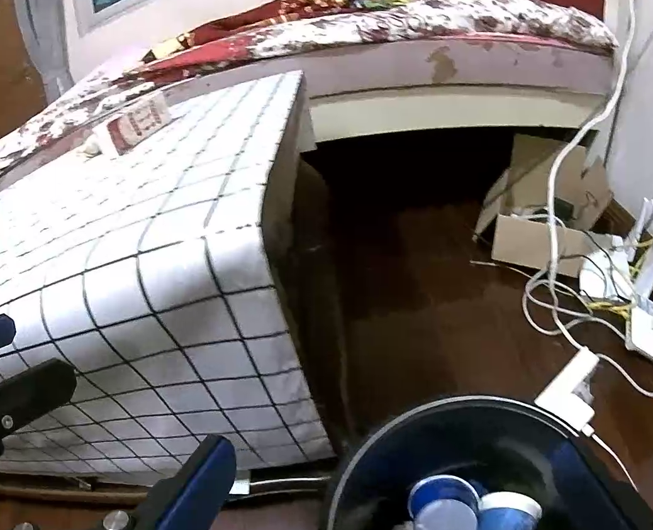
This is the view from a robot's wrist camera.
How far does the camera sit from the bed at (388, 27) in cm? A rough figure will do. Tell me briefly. The depth of the bed at (388, 27) is 63 cm.
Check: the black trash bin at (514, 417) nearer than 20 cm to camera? No.
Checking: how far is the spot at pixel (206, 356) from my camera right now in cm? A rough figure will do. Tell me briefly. The spot at pixel (206, 356) sits 25 cm from the camera.
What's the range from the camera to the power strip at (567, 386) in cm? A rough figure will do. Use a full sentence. The power strip at (567, 386) appears at a camera distance of 46 cm.
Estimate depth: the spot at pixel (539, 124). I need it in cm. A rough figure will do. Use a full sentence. Relative to the camera, the spot at pixel (539, 124) sits at a depth of 75 cm.
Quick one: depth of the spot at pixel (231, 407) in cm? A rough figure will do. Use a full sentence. The spot at pixel (231, 407) appears at a camera distance of 29 cm.
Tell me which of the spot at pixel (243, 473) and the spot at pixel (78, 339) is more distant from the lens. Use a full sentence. Comparing how far the spot at pixel (243, 473) and the spot at pixel (78, 339) are from the camera, the farther is the spot at pixel (243, 473).
